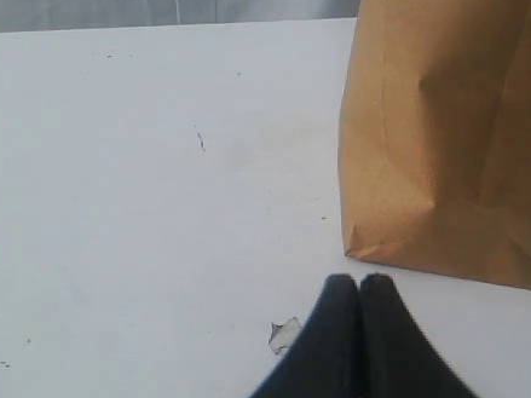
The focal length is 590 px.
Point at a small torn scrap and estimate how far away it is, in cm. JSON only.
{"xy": [284, 334], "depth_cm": 31.9}
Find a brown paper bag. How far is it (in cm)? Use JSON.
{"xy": [515, 11], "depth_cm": 26.4}
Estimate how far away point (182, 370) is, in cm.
29.5
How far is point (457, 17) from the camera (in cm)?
26.7
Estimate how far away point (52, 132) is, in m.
0.48
